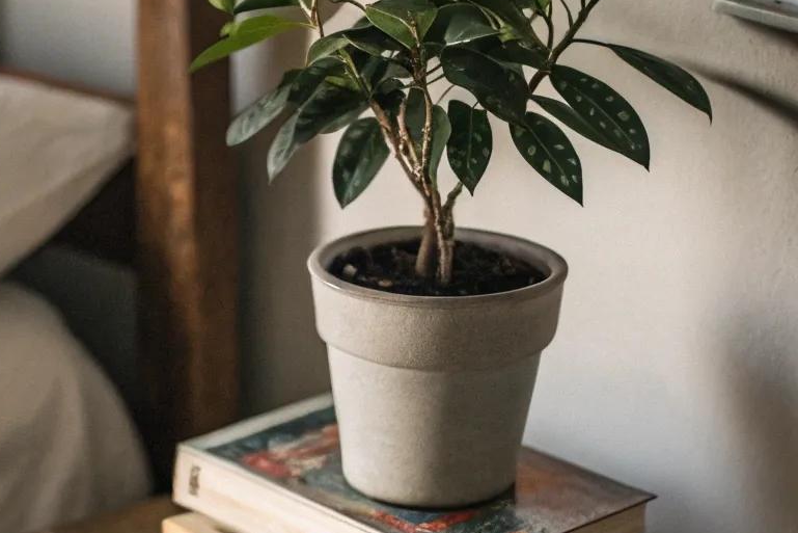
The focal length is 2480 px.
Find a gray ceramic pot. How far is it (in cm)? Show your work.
Position in the image: (432, 376)
Opposite edges: (410, 504), (461, 230)
Apparent size = √((461 - 410)² + (504 - 230)²) = 279 px
Actual size ≈ 13.9 cm
Distance from the camera = focal length · actual size / apparent size = 2480 · 13.9 / 279 = 123.6 cm
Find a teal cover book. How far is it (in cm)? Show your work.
Position in the image: (425, 531)
Opposite edges: (190, 445), (645, 503)
Apparent size = √((645 - 190)² + (503 - 445)²) = 459 px
Actual size ≈ 23.6 cm
Distance from the camera = focal length · actual size / apparent size = 2480 · 23.6 / 459 = 127.5 cm
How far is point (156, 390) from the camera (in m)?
1.622
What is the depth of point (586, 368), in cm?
138.1
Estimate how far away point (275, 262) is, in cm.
158.6
